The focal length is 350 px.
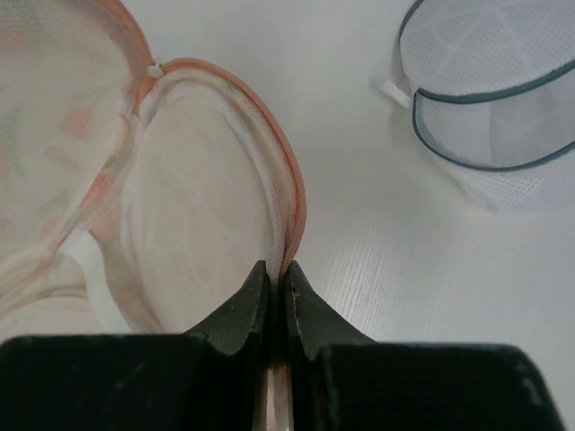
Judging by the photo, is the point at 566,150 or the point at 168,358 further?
the point at 566,150

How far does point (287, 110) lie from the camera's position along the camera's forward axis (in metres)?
0.348

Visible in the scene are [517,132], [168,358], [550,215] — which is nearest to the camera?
[168,358]

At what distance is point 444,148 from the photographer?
28.6 centimetres

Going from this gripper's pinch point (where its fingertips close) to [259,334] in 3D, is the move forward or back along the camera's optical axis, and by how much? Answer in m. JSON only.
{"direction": "back", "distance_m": 0.074}

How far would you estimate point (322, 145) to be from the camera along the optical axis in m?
0.347

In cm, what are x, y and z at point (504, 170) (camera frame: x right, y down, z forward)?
(15.9, -3.5, 25.5)

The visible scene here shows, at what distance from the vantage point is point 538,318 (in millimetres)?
342

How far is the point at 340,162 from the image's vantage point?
347 millimetres

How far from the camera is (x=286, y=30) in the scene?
34.9 centimetres

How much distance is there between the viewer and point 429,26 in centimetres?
31.4

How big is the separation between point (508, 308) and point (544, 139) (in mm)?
164

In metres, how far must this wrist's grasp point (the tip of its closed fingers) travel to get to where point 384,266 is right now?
0.221

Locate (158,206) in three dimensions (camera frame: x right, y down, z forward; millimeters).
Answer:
(-61, -5, 167)

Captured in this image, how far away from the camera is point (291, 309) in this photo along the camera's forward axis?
0.092m

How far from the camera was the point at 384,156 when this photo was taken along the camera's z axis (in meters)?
0.346

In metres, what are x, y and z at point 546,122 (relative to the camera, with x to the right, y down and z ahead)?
(0.210, -0.078, 0.282)

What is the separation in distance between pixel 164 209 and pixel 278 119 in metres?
0.212

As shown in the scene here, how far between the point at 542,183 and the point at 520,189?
14 millimetres

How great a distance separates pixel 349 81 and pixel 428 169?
117 mm

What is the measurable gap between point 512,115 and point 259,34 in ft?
0.797

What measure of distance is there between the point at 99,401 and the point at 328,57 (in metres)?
0.368

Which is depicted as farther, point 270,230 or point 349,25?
point 349,25

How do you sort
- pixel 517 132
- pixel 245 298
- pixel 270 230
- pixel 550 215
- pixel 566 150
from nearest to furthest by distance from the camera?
pixel 245 298
pixel 270 230
pixel 566 150
pixel 517 132
pixel 550 215

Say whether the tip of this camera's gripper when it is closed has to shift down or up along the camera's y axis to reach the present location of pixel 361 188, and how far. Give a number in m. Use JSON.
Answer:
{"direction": "up", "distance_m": 0.050}

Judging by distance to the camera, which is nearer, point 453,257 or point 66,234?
point 66,234

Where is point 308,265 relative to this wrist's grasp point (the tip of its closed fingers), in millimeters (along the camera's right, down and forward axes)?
(24, 26, 197)
